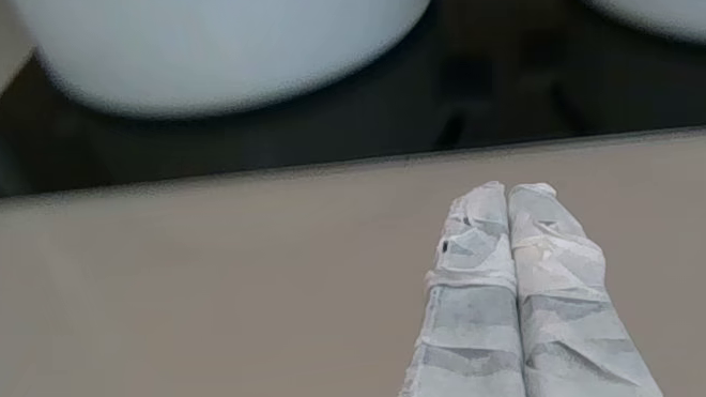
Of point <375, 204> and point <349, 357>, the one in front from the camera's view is point <349, 357>.
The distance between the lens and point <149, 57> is 0.474 m.
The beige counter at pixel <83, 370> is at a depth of 0.346 m.
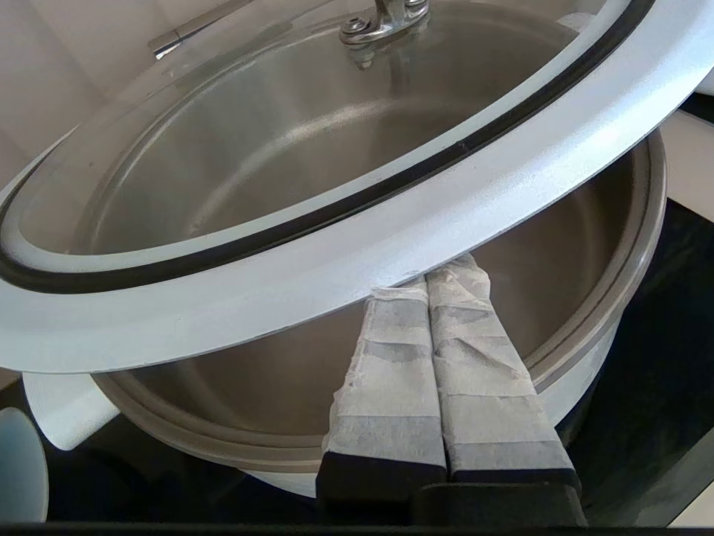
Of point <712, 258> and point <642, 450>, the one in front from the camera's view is point <642, 450>.
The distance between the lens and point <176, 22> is 0.403 m.
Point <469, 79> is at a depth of 0.348 m.
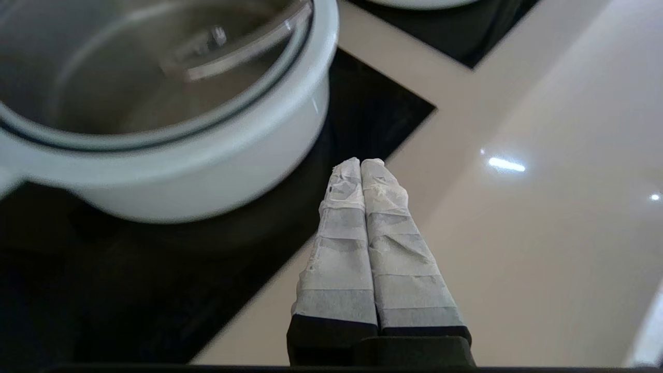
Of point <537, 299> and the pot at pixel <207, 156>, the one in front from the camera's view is the pot at pixel <207, 156>.
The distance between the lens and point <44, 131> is 0.241 m.
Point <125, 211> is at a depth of 0.306 m.
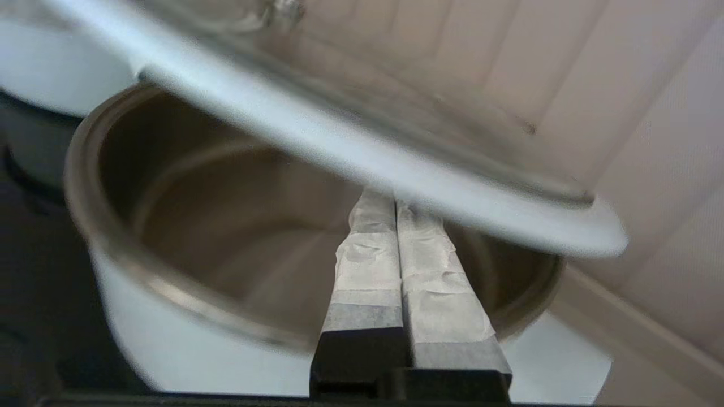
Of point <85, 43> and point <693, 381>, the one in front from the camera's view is point <693, 381>.
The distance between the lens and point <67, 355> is 0.199 m.
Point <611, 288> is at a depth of 0.352 m.
